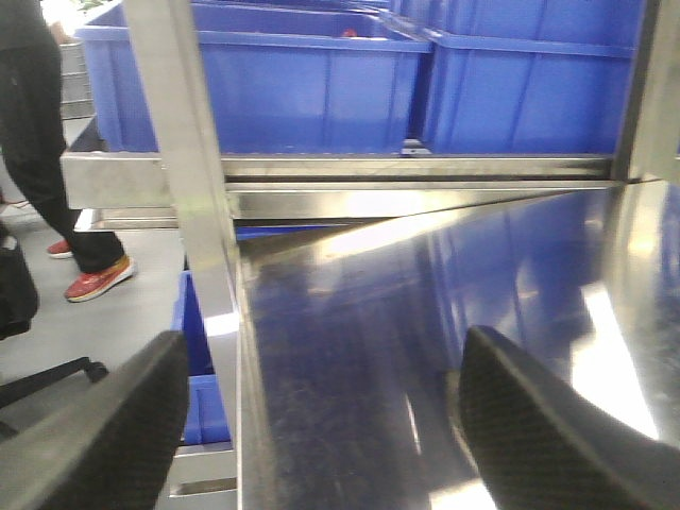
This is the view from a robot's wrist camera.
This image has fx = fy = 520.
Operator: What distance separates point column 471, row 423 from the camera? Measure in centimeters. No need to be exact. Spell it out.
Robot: Eleven centimetres.
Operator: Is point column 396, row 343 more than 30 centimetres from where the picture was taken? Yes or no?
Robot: Yes.
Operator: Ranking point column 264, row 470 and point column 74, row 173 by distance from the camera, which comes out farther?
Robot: Point column 74, row 173.
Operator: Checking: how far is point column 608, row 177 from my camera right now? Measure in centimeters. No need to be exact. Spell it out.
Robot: Seventy-nine centimetres.
